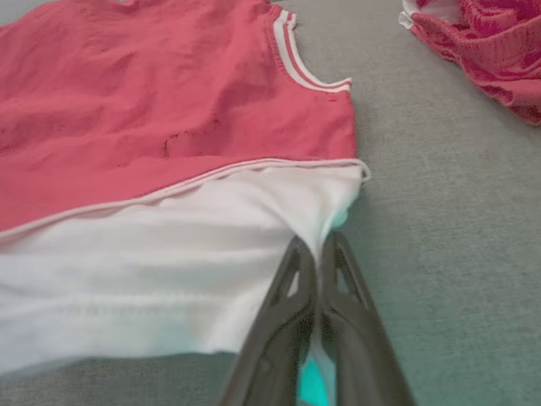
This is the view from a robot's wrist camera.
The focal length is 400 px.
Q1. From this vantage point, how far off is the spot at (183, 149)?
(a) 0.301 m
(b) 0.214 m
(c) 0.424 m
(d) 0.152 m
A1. b

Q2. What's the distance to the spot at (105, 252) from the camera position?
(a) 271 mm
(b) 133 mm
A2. b

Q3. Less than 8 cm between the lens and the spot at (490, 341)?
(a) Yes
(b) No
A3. b

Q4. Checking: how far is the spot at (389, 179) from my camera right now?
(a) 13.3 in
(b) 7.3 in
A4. b

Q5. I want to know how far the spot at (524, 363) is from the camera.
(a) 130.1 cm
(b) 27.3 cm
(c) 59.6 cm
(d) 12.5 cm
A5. d

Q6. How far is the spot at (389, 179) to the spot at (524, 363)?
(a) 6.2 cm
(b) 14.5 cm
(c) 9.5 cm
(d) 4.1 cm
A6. c

